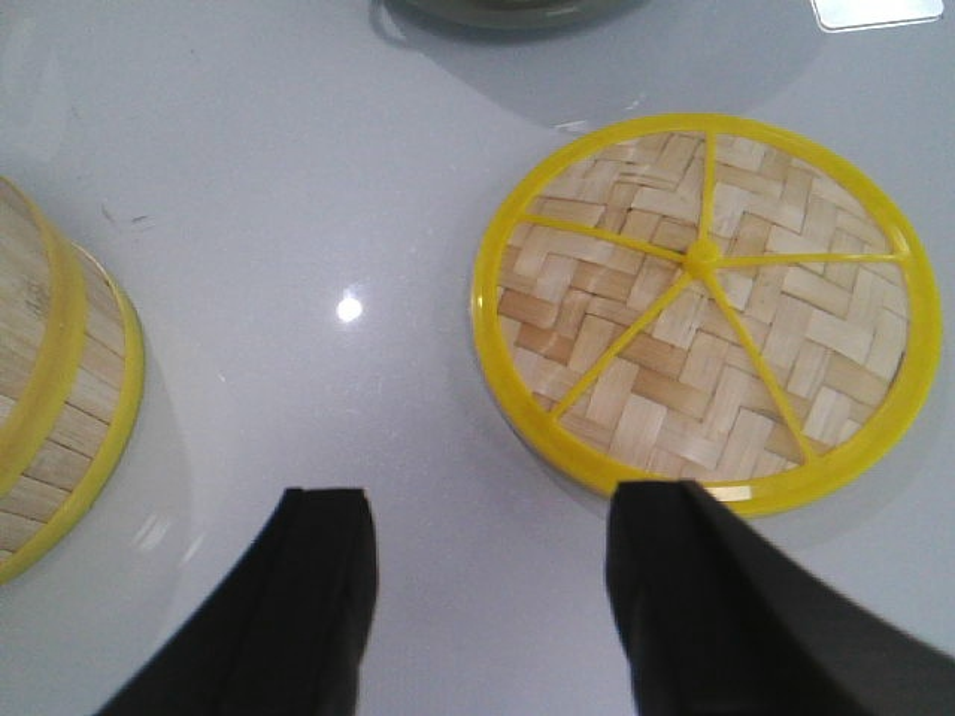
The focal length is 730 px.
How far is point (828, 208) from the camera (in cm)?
36.7
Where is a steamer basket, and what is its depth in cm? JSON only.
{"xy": [70, 339], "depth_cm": 34.5}
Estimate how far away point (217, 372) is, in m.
0.40
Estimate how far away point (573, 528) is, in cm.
34.3
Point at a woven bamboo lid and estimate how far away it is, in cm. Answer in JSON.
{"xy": [705, 306], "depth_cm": 33.9}
